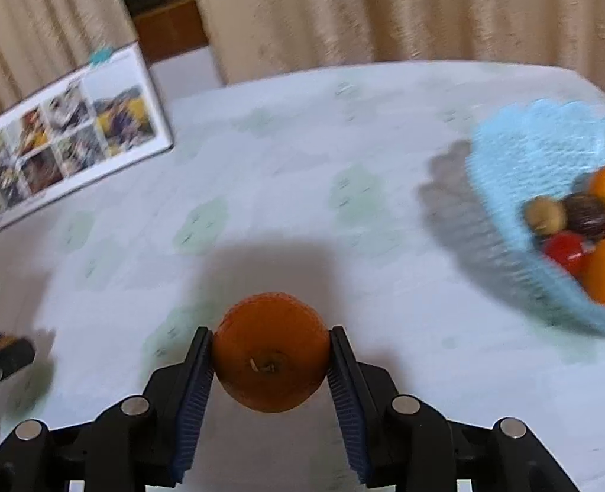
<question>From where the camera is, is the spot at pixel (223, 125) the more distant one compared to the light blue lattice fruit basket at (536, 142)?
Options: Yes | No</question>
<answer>Yes</answer>
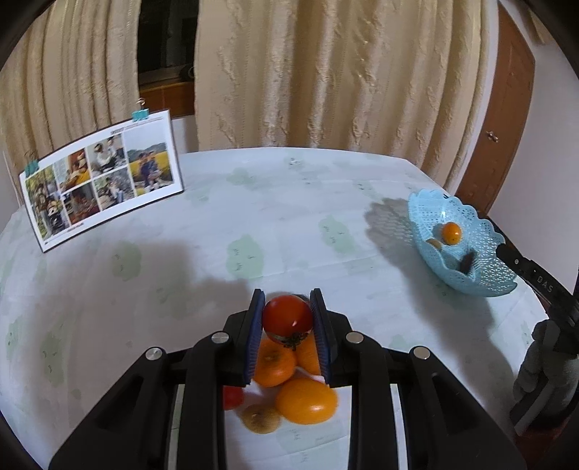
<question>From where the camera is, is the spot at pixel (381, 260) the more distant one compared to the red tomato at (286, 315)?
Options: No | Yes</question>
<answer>Yes</answer>
